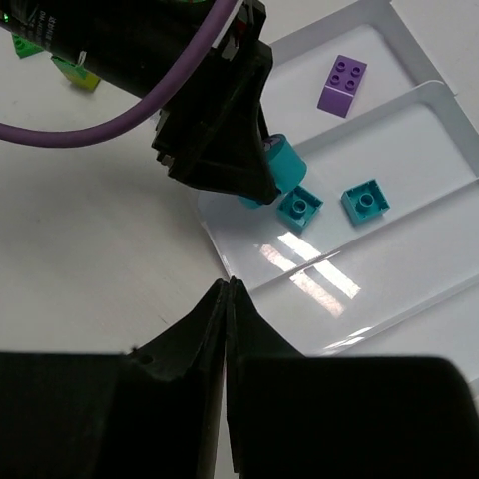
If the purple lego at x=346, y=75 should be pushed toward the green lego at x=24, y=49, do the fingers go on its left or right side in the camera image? right
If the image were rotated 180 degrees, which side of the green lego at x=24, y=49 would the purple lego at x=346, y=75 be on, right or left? left
